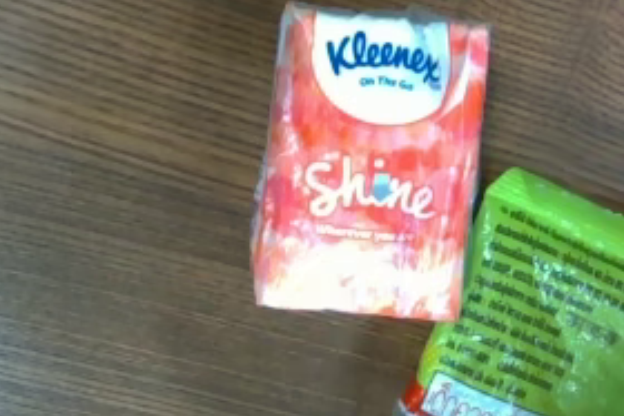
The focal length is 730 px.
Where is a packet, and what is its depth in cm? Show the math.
Pixel: (379, 83)
Opposite edges: (354, 312), (383, 13)
Size in the image = sqrt((383 - 354)^2 + (312 - 13)^2) = 300 px
Physical size: about 7.3 cm
Distance from the camera = focal length * physical size / size in the image = 730 * 7.3 / 300 = 17.8 cm
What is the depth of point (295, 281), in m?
0.18
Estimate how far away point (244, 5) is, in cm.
19.6
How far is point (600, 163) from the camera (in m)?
0.21
